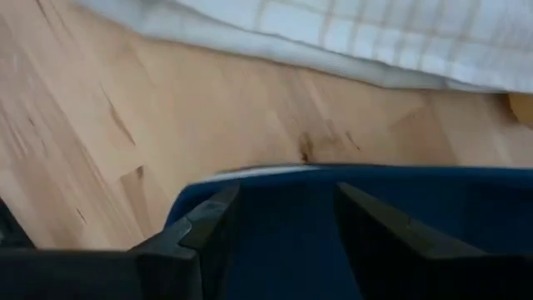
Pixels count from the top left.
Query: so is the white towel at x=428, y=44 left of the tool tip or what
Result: no
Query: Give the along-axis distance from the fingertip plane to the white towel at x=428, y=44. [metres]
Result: 0.162 metres in the pointing direction.
